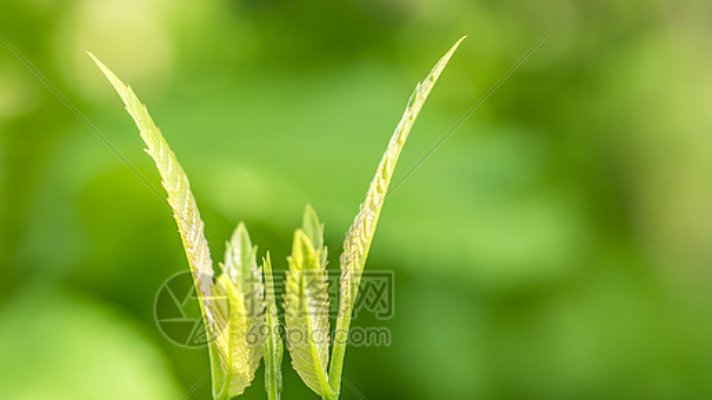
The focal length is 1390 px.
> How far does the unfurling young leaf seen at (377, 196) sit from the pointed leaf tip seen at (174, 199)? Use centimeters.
About 2.4 cm
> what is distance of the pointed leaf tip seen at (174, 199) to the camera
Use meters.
About 0.163 m
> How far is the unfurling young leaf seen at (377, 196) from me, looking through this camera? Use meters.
About 0.161 m
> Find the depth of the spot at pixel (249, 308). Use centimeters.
About 16.5 cm
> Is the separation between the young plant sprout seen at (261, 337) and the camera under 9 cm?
No
